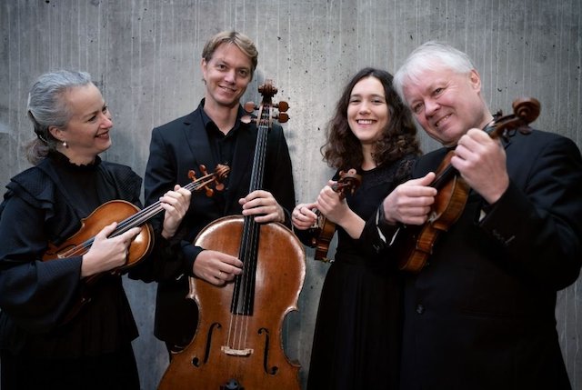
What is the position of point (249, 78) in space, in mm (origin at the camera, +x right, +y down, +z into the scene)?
(-187, -525, 2076)

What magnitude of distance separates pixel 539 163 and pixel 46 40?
2.72 metres

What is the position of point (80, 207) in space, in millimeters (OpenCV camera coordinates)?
(-759, 46, 1659)

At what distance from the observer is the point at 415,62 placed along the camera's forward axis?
149cm

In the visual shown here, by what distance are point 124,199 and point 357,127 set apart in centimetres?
100

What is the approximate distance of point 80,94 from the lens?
171 cm

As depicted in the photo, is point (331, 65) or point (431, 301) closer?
point (431, 301)

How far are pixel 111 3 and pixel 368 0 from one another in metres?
1.49

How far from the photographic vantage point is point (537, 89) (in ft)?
8.39

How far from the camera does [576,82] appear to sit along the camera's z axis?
2555 millimetres

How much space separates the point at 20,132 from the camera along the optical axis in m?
2.75

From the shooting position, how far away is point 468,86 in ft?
4.70

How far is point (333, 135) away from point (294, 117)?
589mm

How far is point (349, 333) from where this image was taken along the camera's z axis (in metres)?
1.73

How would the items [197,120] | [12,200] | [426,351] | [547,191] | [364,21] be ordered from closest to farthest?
[547,191] → [426,351] → [12,200] → [197,120] → [364,21]

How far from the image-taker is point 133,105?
2.69m

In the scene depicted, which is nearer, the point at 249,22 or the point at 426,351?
the point at 426,351

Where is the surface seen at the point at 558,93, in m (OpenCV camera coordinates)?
(1.49, -0.57, 2.56)

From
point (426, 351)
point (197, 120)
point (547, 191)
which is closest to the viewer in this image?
point (547, 191)

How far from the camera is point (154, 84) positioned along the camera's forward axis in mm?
2674

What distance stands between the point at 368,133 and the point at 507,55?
1.19m

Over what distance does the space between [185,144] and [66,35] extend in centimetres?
134

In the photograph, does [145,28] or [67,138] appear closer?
[67,138]
